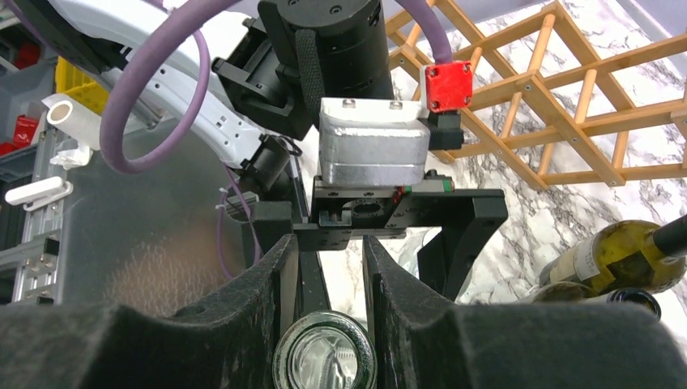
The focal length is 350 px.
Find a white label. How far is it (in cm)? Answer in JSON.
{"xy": [585, 265], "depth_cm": 37.7}
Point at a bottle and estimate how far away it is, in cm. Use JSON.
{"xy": [630, 257], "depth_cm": 32.5}
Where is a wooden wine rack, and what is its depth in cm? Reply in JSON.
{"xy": [526, 87], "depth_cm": 39.7}
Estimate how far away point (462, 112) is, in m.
0.509
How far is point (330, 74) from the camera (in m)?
0.204
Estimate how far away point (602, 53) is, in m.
0.656
